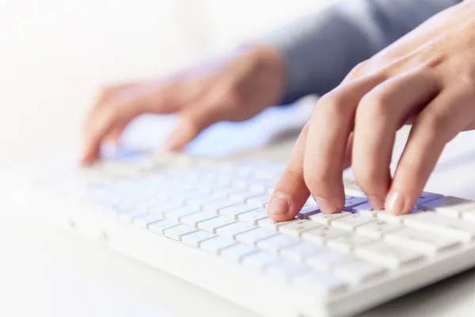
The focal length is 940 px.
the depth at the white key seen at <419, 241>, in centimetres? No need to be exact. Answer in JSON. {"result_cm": 38}
